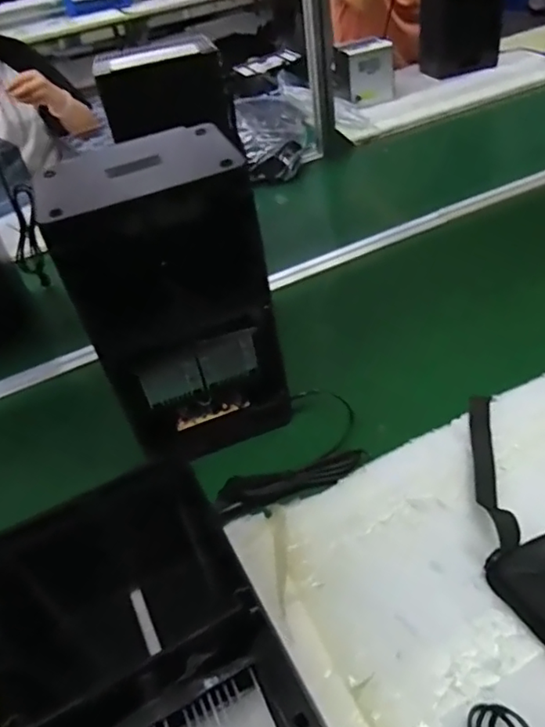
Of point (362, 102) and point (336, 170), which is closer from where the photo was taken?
point (336, 170)

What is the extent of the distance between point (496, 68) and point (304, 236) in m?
0.96

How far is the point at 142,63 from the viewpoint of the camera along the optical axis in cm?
91.5

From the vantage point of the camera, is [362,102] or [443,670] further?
[362,102]

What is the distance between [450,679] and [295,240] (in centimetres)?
108.4

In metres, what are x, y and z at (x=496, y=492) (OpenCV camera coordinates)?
(0.238, 0.137, 0.606)

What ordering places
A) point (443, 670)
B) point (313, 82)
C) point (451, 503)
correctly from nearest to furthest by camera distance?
point (443, 670), point (451, 503), point (313, 82)

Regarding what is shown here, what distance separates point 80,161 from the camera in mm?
581

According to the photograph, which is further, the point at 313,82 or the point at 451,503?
the point at 313,82

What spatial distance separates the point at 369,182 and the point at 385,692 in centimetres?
122.3

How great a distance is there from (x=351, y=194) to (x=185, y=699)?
127.3 cm

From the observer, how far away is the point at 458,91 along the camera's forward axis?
1709mm

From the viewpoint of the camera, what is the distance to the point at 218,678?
395 millimetres

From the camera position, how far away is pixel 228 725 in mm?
394

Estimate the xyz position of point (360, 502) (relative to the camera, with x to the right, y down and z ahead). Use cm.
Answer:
(9.7, 15.4, 62.8)

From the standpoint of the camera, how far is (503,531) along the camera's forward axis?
21.76 inches

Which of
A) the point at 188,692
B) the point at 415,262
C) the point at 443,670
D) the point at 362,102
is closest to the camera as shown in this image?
the point at 188,692

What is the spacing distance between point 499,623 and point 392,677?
0.354 feet

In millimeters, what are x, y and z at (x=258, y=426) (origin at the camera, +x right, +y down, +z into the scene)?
(-19, 85, 764)

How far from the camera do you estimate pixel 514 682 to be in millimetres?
485

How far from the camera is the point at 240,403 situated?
77.1 cm

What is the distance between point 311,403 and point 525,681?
387 millimetres

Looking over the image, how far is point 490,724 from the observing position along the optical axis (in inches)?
17.69
